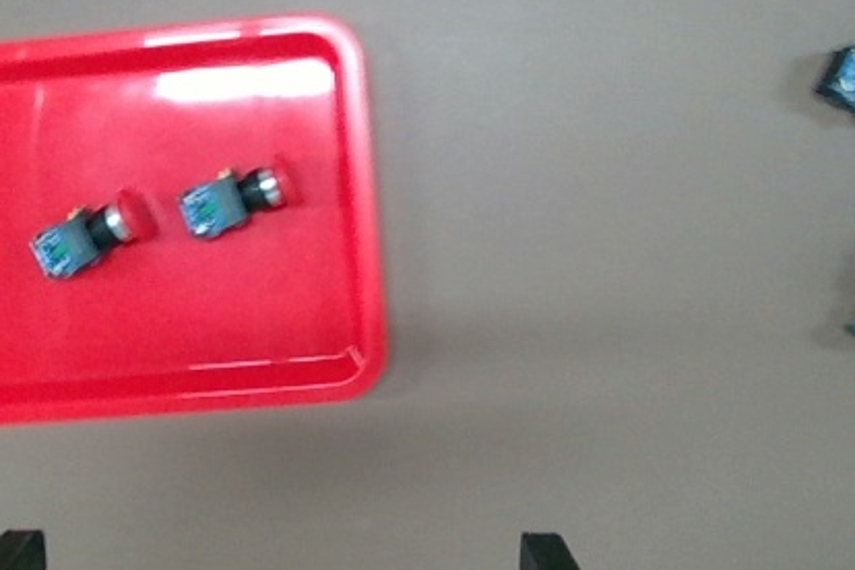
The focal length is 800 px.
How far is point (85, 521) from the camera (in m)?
0.607
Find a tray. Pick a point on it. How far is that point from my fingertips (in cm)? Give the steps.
Where the fingertips would meet: at (286, 549), depth ≈ 16.4 cm
Tray: at (7, 135), depth ≈ 57.3 cm
Ahead = object depth - fingertip depth = 57.3 - 16.4 = 40.9 cm
Right of the fingertips ≈ -22.6 cm
Down from the fingertips ≈ -14.2 cm
Distance = √(ahead² + right² + down²) = √(40.9² + (-22.6)² + (-14.2)²) = 48.8 cm
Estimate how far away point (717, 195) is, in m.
0.562
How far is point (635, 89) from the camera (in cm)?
55.6
